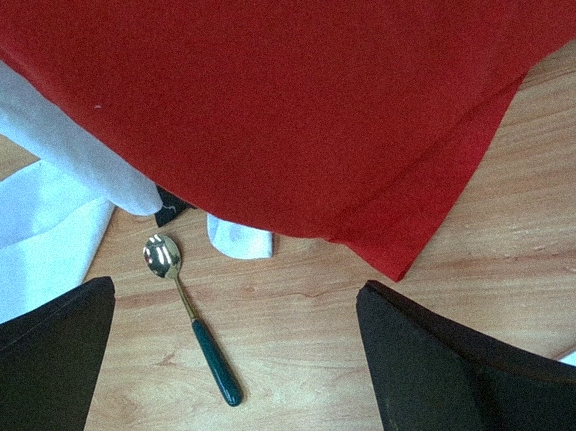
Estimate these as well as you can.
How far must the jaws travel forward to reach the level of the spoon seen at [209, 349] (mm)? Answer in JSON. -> {"answer_mm": 87}
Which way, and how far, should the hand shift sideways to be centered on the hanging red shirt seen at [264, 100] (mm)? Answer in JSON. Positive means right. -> {"right_mm": 12}
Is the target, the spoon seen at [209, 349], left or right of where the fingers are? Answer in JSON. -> {"answer": "left"}
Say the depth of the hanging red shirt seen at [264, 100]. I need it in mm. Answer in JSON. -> {"answer_mm": 172}
